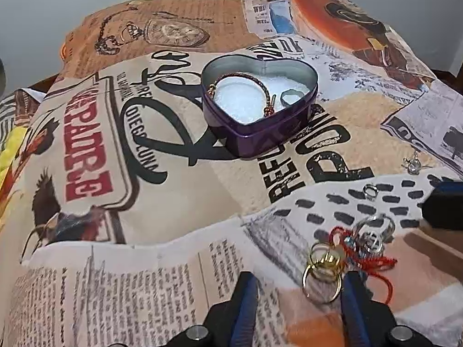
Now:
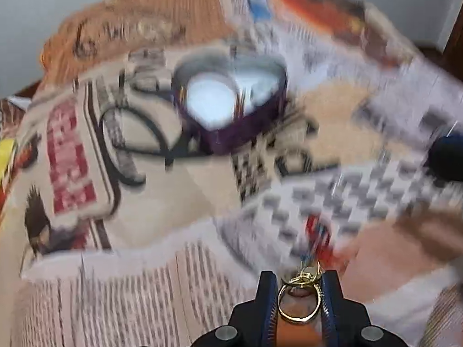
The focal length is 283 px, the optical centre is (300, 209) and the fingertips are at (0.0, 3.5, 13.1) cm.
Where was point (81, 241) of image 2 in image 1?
[93, 232]
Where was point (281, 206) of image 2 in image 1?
[315, 209]
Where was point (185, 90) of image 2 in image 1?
[213, 90]
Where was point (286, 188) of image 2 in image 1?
[319, 192]
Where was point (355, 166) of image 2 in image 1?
[387, 175]
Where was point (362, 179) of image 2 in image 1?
[393, 188]
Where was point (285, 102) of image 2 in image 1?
[314, 110]
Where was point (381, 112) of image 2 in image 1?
[408, 125]
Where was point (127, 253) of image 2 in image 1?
[143, 247]
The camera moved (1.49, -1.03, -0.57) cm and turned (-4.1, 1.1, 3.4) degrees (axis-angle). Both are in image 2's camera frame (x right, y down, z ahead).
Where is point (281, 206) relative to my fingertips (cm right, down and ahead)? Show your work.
Match in image 1: (315, 209)
Lens distortion: small
With the camera's turn undone = (315, 209) rotated by (4.1, -1.1, -3.4) degrees = (309, 188)
Disparity in x = 309 - 281 = 28 px
Pixels from centre = 309 - 300 = 9 px
Depth = (focal length * move right - pixels from centre * move ahead) / disparity = (283 * 1.49 - 9 * (-0.57)) / 28 = (421.67 - (-5.13)) / 28 = 426.8 / 28 = 15.2 cm
Right of the camera = (x - centre x) * depth / focal length = (281 - 300) * 15.2 / 283 = -1.0 cm
Down from the camera = (y - centre y) * depth / focal length = (206 - 209) * 15.2 / 283 = -0.2 cm
Offset = (right, down, depth) - fingertips = (-1.0, -0.2, 15.2) - (0.0, 3.5, 13.1) = (-1.0, -3.7, 2.1) cm
Between the fingers? no
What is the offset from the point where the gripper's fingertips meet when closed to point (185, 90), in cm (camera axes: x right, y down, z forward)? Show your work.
Match in image 1: (213, 90)
Lens distortion: too large to triangulate
Depth ~ 20.9 cm
Right of the camera ~ -9.8 cm
Down from the camera ~ -10.0 cm
Offset = (right, down, depth) - fingertips = (-9.8, -10.0, 20.9) - (0.0, 3.5, 13.1) = (-9.8, -13.5, 7.8) cm
Between the fingers? no
